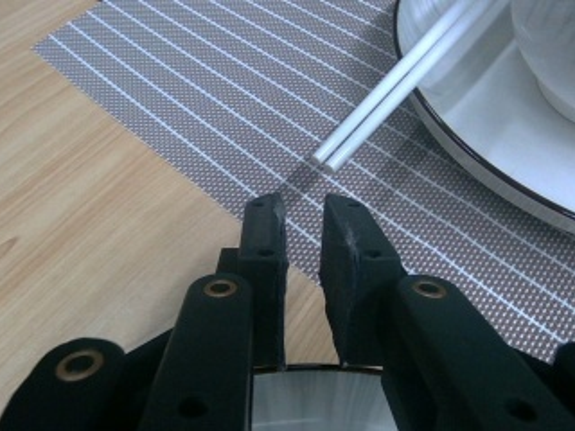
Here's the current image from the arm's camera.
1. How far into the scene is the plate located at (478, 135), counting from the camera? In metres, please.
Approximately 0.159m.
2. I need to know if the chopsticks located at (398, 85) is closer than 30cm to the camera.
Yes.
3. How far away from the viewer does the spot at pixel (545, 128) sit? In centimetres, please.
Approximately 16.2cm.
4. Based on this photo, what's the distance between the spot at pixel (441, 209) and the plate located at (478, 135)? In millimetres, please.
Approximately 34mm.
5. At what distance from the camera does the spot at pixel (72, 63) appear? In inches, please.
Approximately 7.7in.
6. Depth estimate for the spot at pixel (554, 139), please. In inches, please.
Approximately 6.3in.
